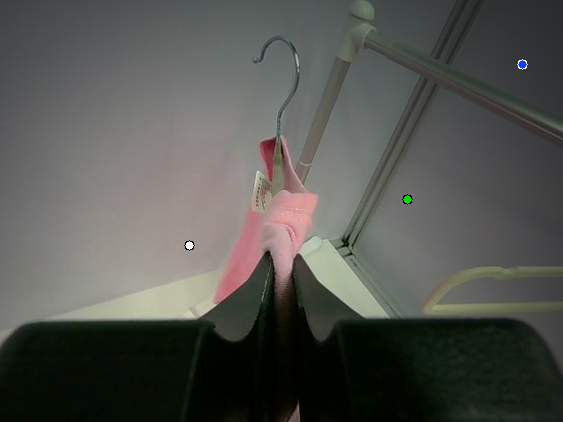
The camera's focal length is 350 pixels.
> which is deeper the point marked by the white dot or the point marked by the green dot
The point marked by the green dot.
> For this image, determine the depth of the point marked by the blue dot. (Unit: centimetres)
Approximately 52.1 centimetres.
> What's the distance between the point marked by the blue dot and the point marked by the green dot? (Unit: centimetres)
Approximately 31.7 centimetres.
